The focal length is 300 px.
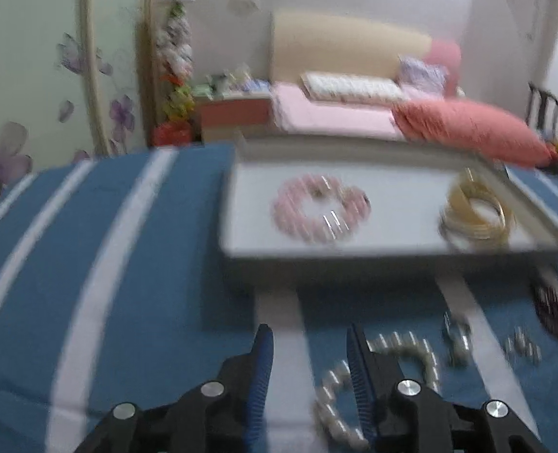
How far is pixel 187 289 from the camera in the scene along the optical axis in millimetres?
191

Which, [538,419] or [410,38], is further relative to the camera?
[410,38]

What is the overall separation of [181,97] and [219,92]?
26.5 cm

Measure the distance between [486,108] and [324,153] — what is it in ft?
4.417

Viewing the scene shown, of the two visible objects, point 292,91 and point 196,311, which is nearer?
point 196,311

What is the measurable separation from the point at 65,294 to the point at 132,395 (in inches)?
4.25

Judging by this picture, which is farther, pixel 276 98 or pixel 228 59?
pixel 228 59

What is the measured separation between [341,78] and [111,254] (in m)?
1.986

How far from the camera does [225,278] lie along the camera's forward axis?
0.177 meters

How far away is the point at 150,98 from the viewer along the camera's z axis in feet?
6.367

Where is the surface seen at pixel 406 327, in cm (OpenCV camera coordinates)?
(7.9, 6.3, 16.6)

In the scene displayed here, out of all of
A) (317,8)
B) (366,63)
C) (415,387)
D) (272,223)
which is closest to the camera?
(415,387)

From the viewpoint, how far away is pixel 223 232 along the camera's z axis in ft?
0.598

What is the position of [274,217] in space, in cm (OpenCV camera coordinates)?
(-0.3, -0.8, 24.9)

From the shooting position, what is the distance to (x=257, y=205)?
0.267 metres

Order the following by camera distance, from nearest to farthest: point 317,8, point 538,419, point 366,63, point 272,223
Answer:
point 538,419 < point 272,223 < point 317,8 < point 366,63

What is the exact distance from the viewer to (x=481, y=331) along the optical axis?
0.159 metres

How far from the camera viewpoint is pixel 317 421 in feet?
0.402

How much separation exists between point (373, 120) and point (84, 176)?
1429mm

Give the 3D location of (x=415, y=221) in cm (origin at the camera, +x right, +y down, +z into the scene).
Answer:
(12.5, -0.6, 25.5)

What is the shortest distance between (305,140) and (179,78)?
5.915 ft

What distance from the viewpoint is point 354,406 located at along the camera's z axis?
12.8cm

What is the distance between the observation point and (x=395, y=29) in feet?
5.627
